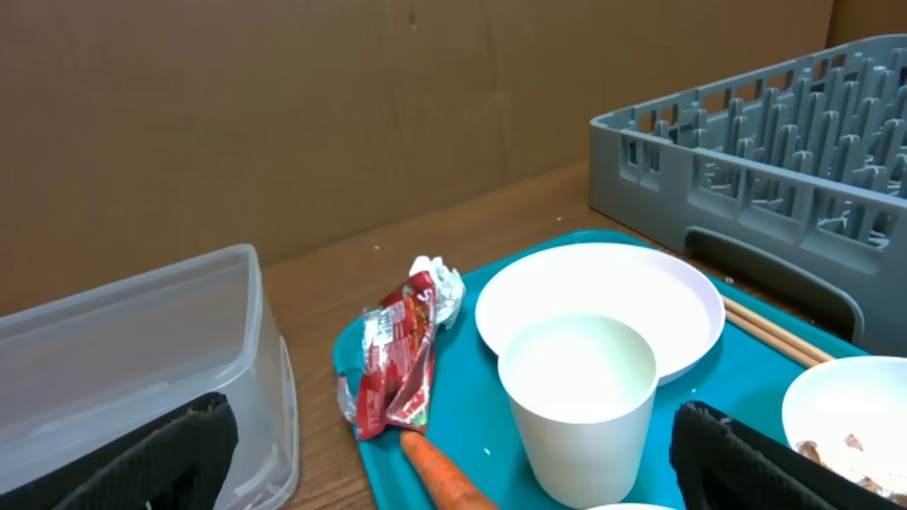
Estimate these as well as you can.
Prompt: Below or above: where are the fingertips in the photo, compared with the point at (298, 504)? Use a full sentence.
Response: In the photo, the fingertips are above the point at (298, 504).

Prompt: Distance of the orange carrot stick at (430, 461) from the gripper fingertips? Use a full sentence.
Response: Measured at the fingertips, my distance to the orange carrot stick at (430, 461) is 7.9 inches.

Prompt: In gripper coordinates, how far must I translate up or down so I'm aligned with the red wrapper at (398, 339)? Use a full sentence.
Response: In the end effector's frame, the vertical correction needed to align with the red wrapper at (398, 339) is 5.9 inches down.

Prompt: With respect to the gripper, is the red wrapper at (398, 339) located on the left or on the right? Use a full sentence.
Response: With the gripper as reference, the red wrapper at (398, 339) sits to the left.

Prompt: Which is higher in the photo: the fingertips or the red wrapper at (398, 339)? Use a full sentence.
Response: In the photo, the red wrapper at (398, 339) appears higher than the fingertips.

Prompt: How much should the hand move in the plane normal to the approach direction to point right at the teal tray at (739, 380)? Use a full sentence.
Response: To center the teal tray at (739, 380) on the tool axis, the gripper moves 7.4 inches right and 5.3 inches down.

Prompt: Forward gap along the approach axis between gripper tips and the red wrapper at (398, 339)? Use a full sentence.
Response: The remaining forward travel before the fingers are even with the red wrapper at (398, 339) is 9.0 inches.

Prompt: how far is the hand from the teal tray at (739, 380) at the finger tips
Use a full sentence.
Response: Distance from the claw tips to the teal tray at (739, 380) is estimated at 11.2 inches.

